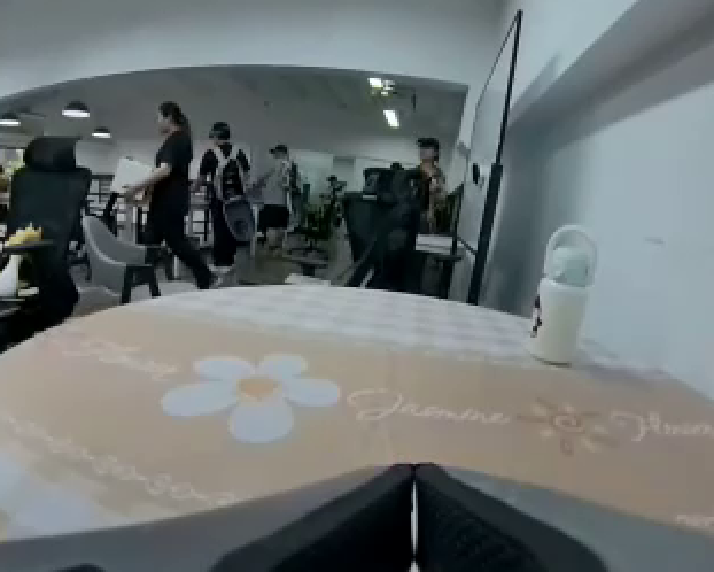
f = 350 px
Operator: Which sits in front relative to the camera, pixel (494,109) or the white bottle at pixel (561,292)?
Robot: The white bottle at pixel (561,292)
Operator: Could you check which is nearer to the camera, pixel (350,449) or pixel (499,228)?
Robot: Pixel (350,449)
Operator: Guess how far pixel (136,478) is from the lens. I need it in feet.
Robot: 0.7 feet
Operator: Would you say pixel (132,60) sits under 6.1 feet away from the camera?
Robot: No
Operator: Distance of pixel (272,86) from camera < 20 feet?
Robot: Yes
